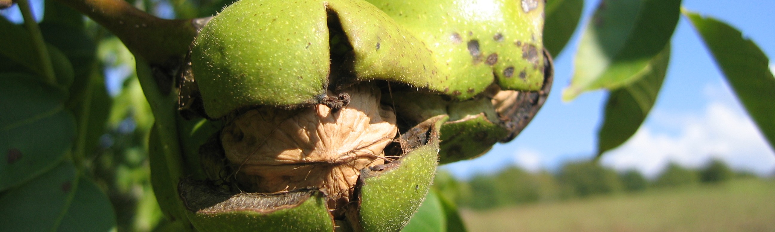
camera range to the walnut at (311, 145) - 0.133 m
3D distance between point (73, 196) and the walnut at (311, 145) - 0.084 m
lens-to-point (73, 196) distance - 0.181 m
